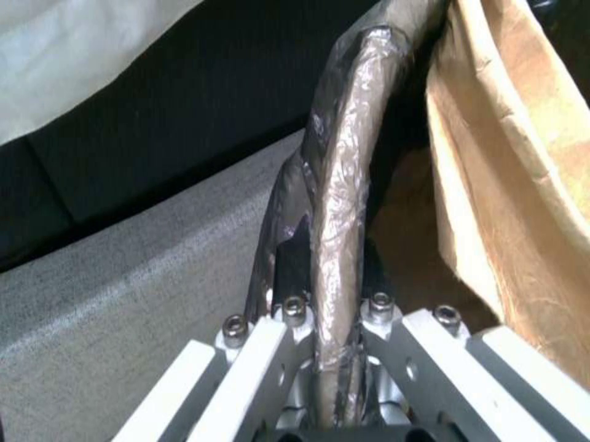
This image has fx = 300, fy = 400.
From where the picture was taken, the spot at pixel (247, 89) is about 23.1 centimeters away.
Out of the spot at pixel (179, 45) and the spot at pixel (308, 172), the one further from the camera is the spot at pixel (179, 45).
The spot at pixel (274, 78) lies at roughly 24.2 centimeters from the camera.
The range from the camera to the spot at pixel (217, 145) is 24.1 centimeters.
